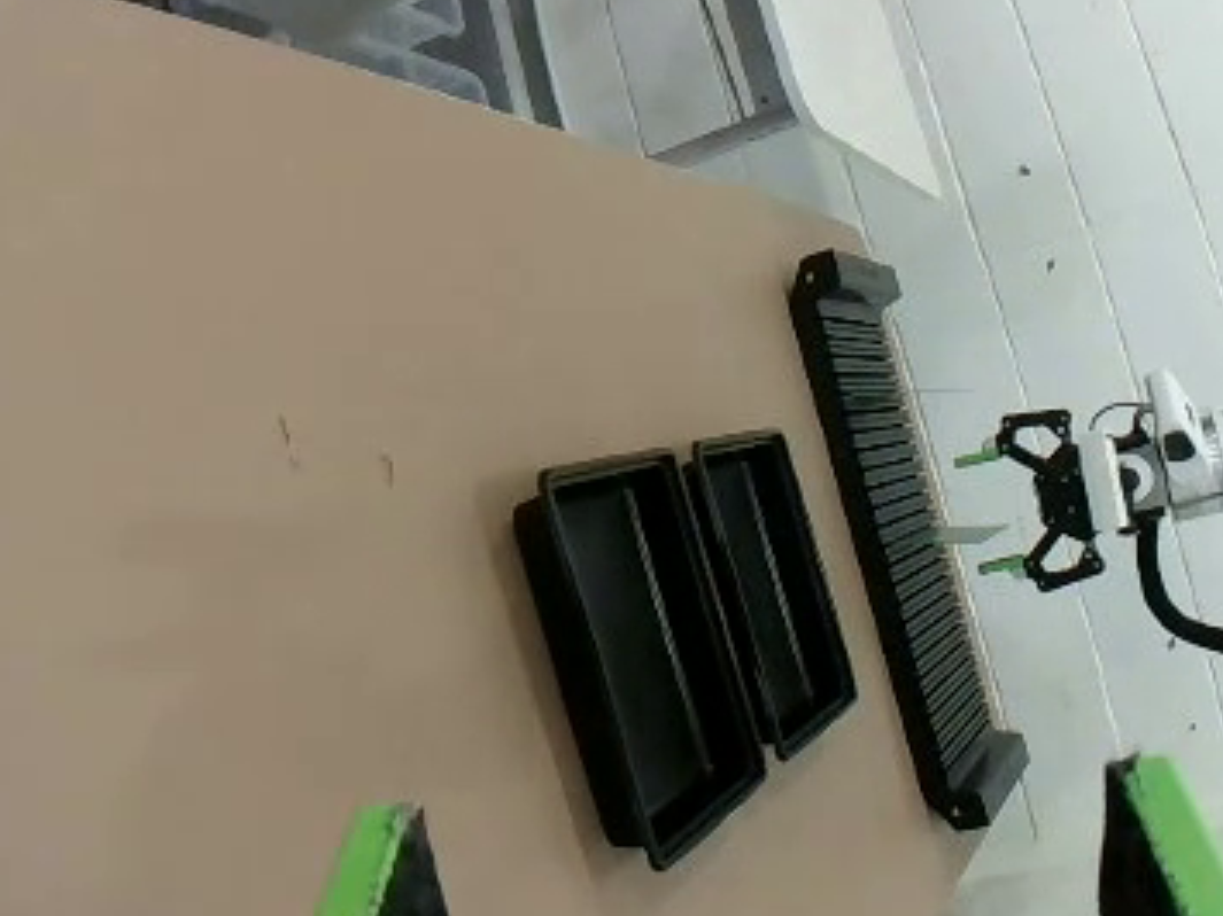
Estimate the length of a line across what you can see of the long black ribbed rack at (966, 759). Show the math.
Real size ~ 48.1 cm
Edge pixels: (831, 251), (987, 822)
Apparent size = sqrt((987 - 831)**2 + (822 - 251)**2) = 592 px
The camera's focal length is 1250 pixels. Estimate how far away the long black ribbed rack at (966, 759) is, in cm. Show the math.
Distance = focal length * real size / apparent size = 1250 * 48.1 / 592 = 101.6 cm
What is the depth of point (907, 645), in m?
0.970
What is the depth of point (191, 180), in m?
0.421
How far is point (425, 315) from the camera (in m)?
0.540
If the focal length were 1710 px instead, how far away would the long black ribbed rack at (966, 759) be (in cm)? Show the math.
Distance = focal length * real size / apparent size = 1710 * 48.1 / 592 = 138.9 cm
